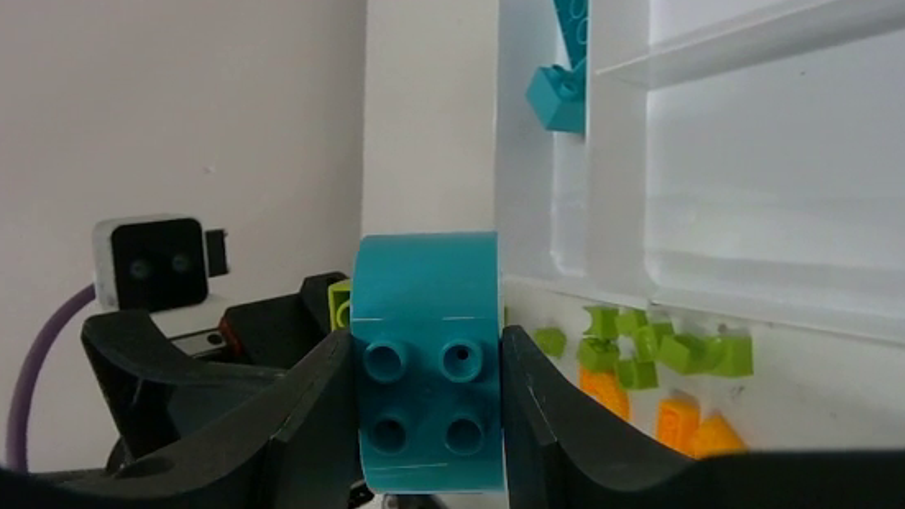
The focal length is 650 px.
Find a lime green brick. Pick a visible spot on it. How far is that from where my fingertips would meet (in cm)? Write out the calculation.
Where the fingertips would meet: at (431, 340), depth ~ 14.9 cm
Lime green brick: at (595, 353), depth ~ 33.9 cm
Forward = object depth - fingertip depth = 33.9 - 14.9 = 19.0 cm
Right of the fingertips ~ 7.9 cm
Down from the fingertips ~ 3.2 cm
Straight-line distance = sqrt(forward**2 + right**2 + down**2) = sqrt(19.0**2 + 7.9**2 + 3.2**2) = 20.8 cm
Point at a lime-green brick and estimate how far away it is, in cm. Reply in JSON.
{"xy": [633, 320], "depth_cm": 32.3}
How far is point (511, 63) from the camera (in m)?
0.374
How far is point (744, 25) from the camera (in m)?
0.248
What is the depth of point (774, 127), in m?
0.251
